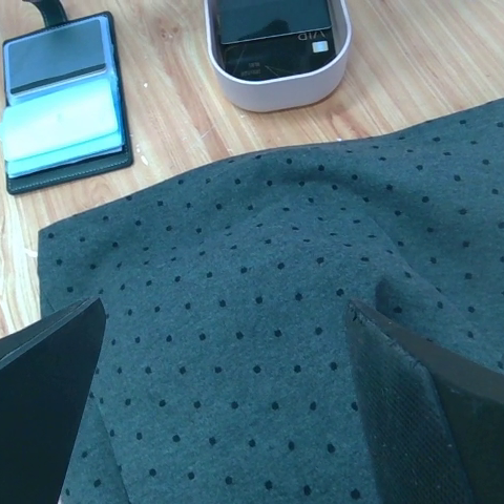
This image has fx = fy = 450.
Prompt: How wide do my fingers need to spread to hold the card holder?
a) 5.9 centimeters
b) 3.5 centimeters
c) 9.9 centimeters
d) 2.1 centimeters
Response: c

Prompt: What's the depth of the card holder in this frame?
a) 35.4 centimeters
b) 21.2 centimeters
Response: a

